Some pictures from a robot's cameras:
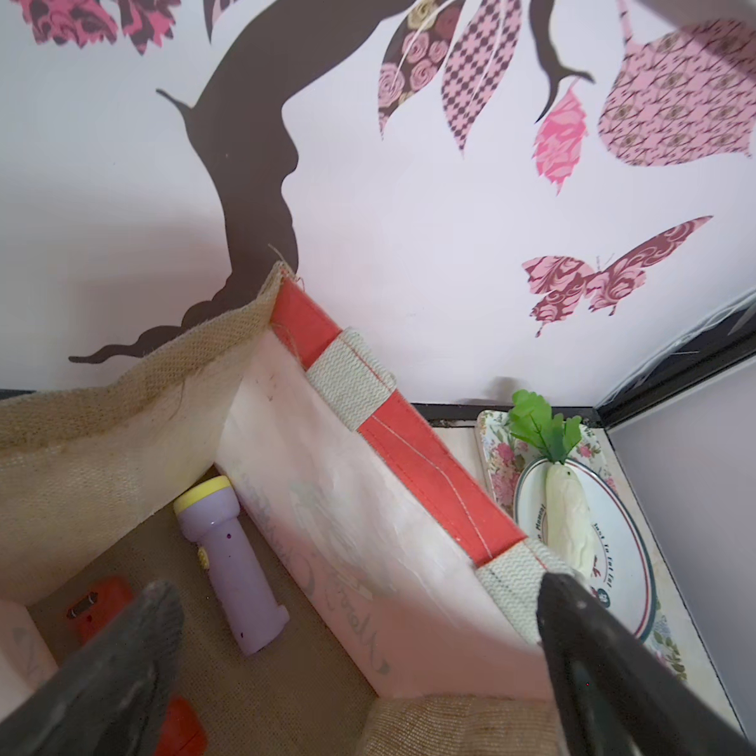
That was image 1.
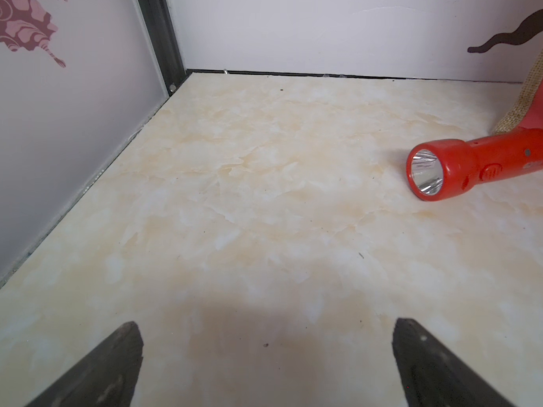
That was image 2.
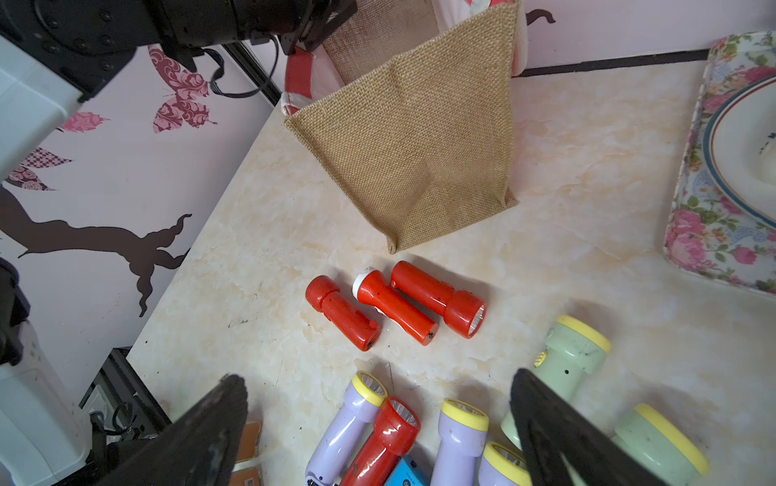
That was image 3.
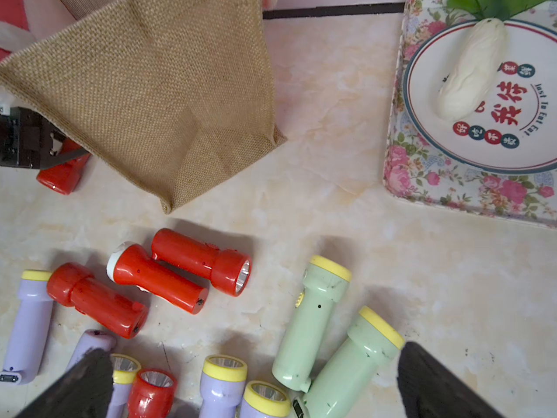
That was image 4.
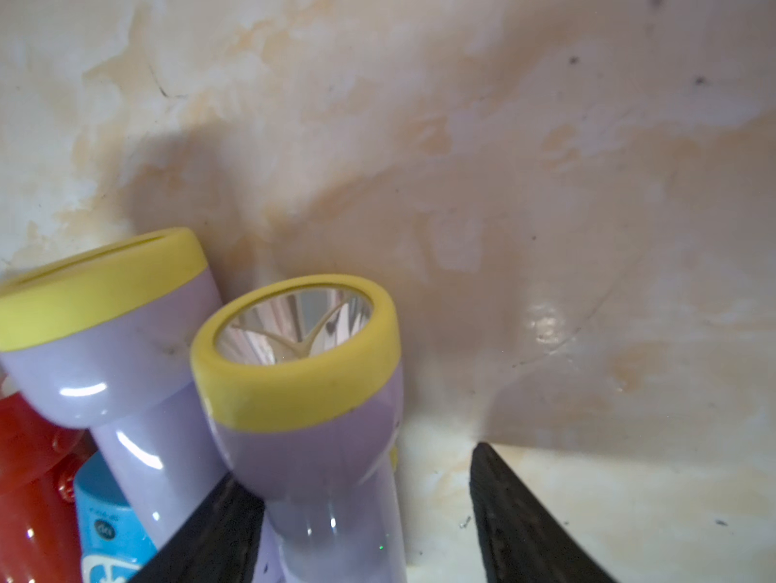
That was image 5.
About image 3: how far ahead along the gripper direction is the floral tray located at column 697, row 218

198 mm.

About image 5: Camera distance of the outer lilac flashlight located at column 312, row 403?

It's roughly 59 mm from the lens.

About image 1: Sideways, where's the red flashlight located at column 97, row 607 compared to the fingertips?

Looks like 170 mm left.

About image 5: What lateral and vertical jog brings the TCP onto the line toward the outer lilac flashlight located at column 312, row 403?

Move 11 mm left and 43 mm up.

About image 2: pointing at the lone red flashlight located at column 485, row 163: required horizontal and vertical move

Correction is 172 mm right and 12 mm up.

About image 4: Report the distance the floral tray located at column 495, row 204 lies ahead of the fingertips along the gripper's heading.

230 mm along the approach axis.

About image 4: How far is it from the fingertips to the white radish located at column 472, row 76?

The white radish located at column 472, row 76 is 377 mm away.

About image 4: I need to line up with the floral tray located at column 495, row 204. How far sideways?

Should be 267 mm right.

